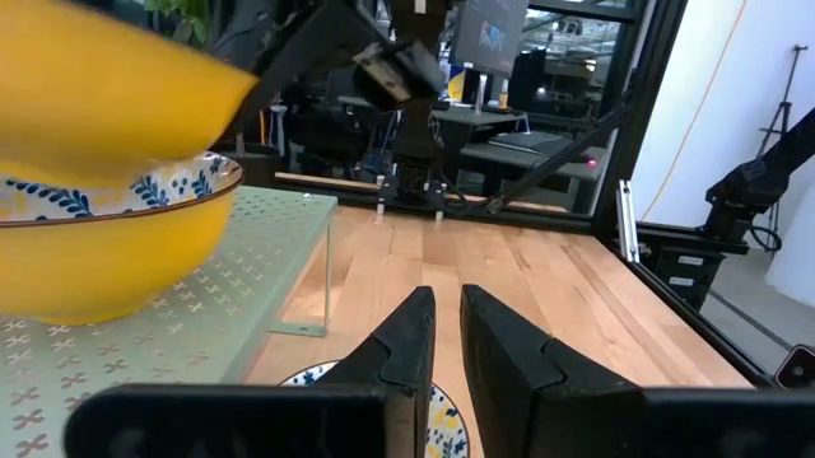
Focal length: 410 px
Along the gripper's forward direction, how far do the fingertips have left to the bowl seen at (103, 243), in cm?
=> 3.1
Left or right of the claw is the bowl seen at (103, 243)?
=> left
